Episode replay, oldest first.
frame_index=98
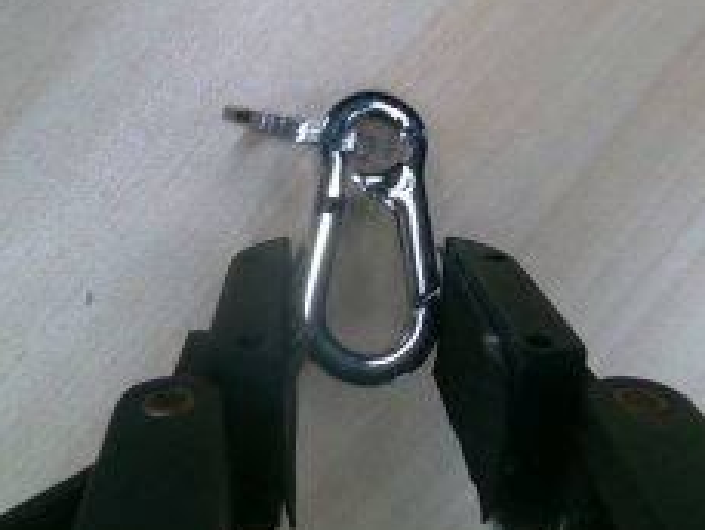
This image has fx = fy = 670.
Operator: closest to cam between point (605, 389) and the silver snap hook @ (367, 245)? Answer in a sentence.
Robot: Point (605, 389) is closer.
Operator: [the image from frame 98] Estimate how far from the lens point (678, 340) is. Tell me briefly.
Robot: Roughly 134 millimeters from the viewpoint.
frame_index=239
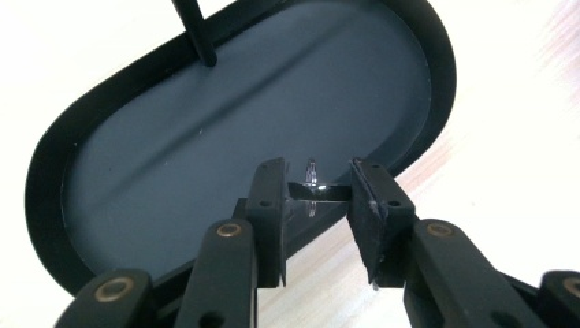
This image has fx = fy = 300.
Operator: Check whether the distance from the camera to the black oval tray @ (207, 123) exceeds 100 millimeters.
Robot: yes
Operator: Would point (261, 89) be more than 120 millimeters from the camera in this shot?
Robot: yes
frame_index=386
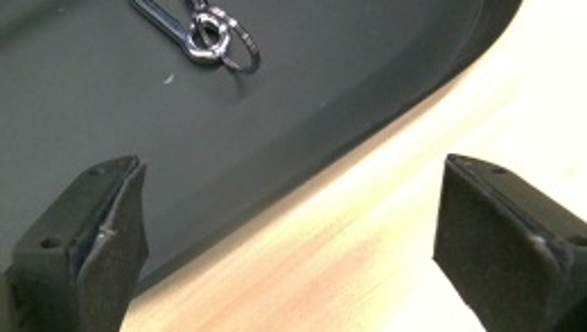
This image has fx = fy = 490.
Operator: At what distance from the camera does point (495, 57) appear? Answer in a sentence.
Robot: It's 219 millimeters away.
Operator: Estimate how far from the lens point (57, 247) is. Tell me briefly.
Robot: 68 millimeters, roughly.
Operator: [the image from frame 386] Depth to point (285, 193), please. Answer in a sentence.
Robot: Point (285, 193) sits about 186 millimeters away.
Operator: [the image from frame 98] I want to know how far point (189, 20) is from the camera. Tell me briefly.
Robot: 115 millimeters.
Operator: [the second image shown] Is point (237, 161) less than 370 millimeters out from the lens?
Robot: yes
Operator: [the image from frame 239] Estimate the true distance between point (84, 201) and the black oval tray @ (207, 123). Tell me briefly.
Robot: Roughly 98 millimeters in a straight line.
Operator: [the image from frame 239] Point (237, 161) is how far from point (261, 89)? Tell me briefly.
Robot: Just about 57 millimeters.
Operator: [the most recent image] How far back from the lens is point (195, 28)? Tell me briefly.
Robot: Close to 186 millimeters.
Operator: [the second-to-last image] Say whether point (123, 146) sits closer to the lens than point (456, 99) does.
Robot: yes
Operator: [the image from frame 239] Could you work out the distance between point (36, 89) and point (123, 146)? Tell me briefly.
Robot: Straight line: 70 millimeters.
